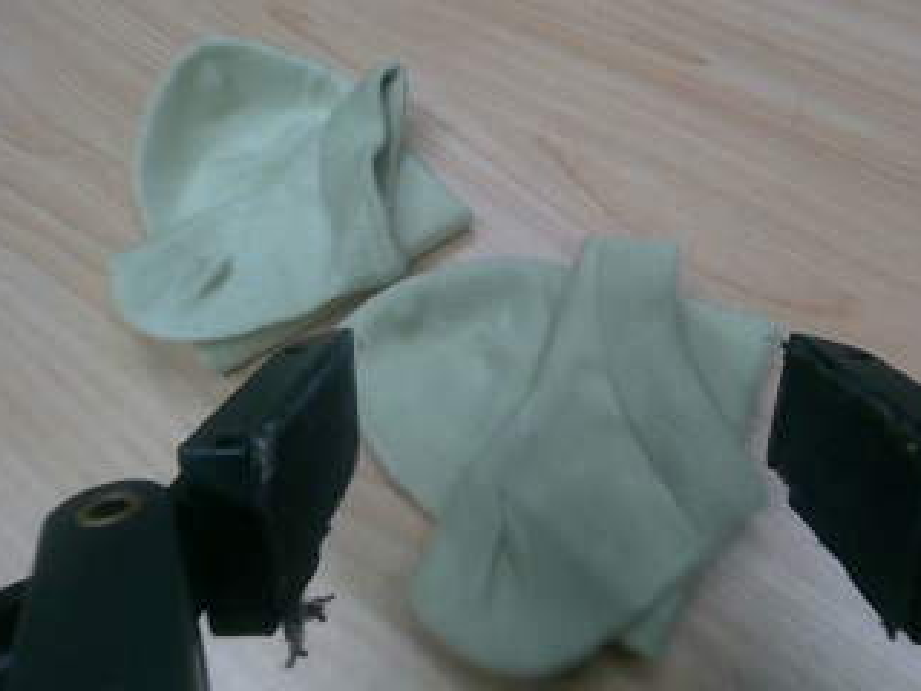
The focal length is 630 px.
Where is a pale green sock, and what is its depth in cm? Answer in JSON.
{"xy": [295, 205], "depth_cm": 16.5}
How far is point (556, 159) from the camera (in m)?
0.185
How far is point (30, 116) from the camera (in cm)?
20.5
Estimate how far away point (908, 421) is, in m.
0.072
